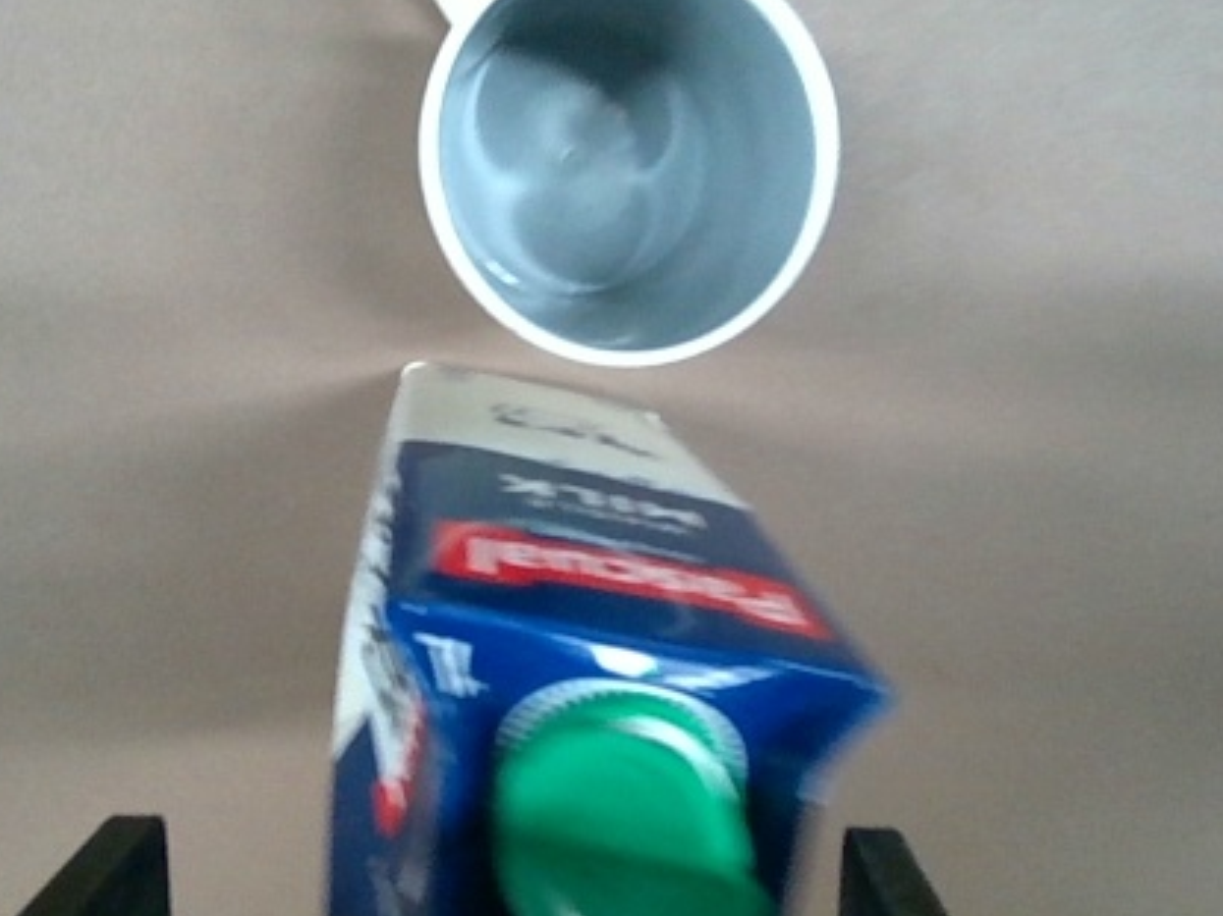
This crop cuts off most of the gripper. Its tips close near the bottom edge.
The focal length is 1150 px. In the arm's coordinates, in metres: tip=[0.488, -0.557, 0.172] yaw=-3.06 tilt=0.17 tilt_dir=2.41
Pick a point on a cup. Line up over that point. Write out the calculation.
Cup: at (632, 107)
Spot straight below the gripper: (506, 888)
Error right in the image ~ 0.048 m
Error up in the image ~ 0.121 m
Image right, in the arm's axes = (cos(yaw), sin(yaw)) = (cos(-3.06), sin(-3.06)) = (-0.997, -0.082)
Image up, in the arm's axes = (-sin(yaw), cos(yaw)) = (0.082, -0.997)
Move = error right * image right + error up * image up = 0.048 * (-0.997, -0.082) + 0.121 * (0.082, -0.997) = (-0.038, -0.125) m
Goal = tip + move = (0.488, -0.557) + (-0.038, -0.125) = (0.450, -0.682) m
Distance to move = sqrt((-0.038)**2 + (-0.125)**2) = 0.131 m
Lined up to begin with (within 0.02 m)? 0.131 >= 0.02, so no
